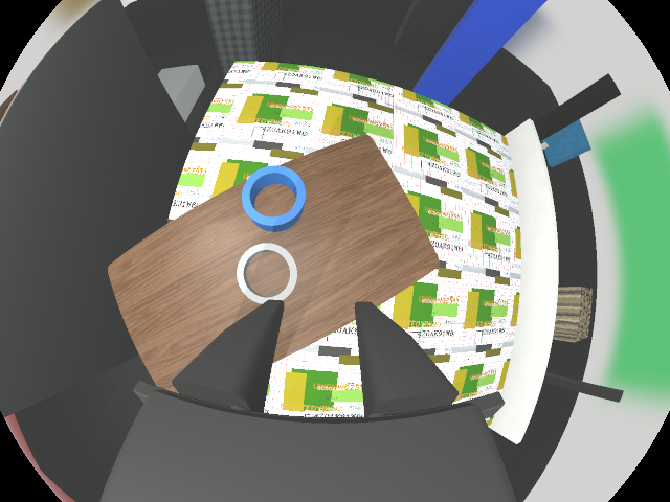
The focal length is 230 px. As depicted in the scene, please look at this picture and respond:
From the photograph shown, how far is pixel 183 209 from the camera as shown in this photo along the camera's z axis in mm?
364

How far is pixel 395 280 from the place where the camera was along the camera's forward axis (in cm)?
41.5

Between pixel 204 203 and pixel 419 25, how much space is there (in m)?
2.37

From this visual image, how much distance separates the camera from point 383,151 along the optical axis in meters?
0.45

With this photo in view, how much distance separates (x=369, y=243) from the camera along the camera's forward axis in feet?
1.36

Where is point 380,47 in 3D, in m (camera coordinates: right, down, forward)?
(0.435, -1.944, 1.571)

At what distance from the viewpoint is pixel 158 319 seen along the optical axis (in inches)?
12.99

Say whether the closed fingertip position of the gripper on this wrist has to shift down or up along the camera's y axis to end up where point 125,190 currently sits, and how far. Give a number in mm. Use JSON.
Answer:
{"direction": "up", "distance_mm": 203}

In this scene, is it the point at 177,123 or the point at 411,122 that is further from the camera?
the point at 177,123

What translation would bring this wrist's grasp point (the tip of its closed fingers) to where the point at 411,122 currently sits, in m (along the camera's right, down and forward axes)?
(0.192, -0.333, 0.362)

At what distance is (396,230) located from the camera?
0.43 meters

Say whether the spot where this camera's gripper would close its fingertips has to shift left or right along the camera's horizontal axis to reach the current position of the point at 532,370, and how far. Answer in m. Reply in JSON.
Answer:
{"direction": "right", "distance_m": 0.495}

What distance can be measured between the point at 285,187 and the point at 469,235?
40.6 centimetres

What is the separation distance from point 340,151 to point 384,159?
0.09 m

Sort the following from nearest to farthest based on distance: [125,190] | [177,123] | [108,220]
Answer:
[108,220] → [125,190] → [177,123]

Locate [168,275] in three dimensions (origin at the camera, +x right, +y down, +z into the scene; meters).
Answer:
(-0.305, 0.045, 0.344)

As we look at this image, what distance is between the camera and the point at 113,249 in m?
0.45

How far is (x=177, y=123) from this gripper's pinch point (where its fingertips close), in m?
0.94

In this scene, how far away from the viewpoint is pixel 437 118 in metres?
0.49

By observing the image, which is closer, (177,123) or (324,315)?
(324,315)

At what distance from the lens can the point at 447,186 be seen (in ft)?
1.53

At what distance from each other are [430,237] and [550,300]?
1.172 feet

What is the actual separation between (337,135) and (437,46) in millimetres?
2250

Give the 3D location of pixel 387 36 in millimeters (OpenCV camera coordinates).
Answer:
(554, -2254, 1629)

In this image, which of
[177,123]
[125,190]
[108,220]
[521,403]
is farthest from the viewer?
[177,123]

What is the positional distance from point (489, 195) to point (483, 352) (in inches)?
15.50

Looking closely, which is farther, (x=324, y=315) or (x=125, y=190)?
(x=125, y=190)
